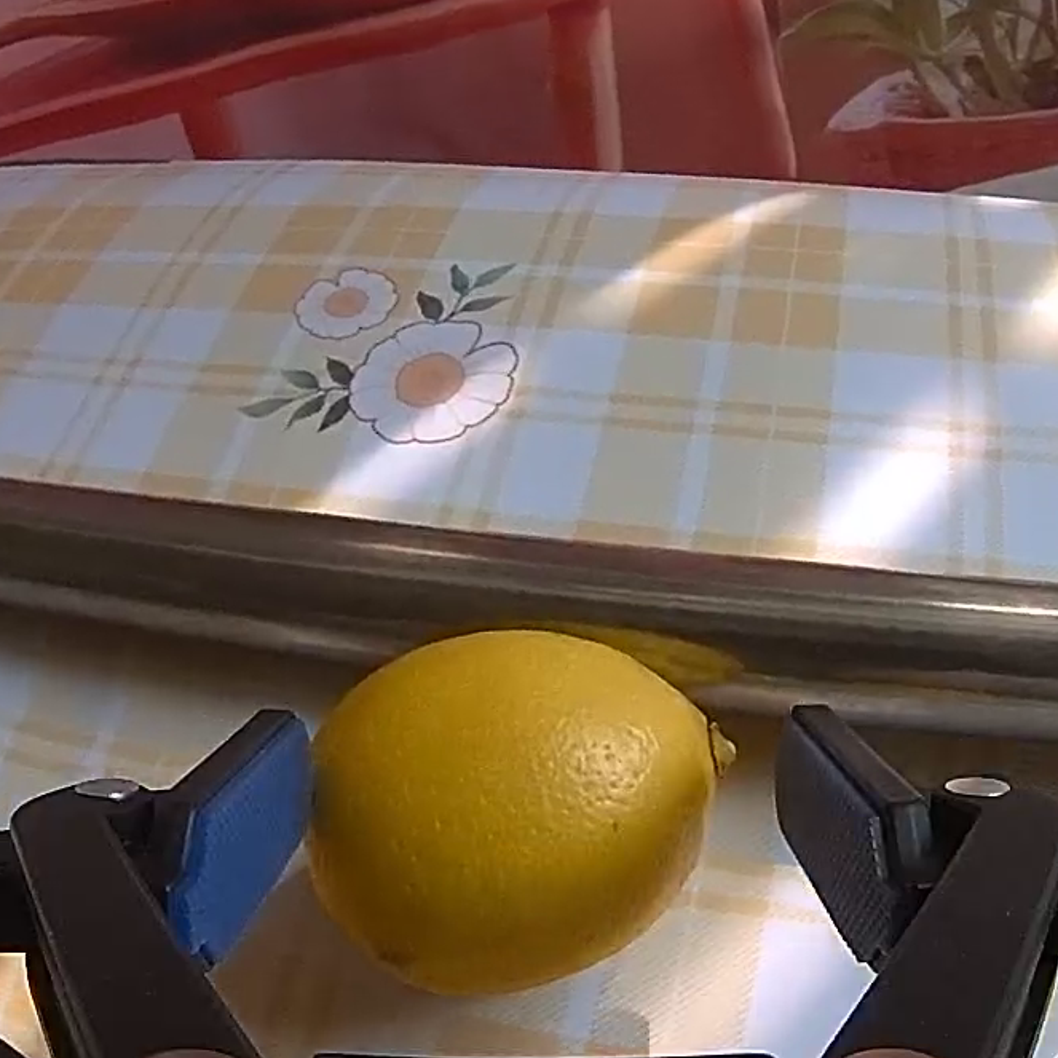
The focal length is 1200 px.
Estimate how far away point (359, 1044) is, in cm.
17.8
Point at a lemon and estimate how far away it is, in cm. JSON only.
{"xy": [514, 795], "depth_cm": 15.6}
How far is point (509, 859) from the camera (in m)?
0.154
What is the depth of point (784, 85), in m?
0.627
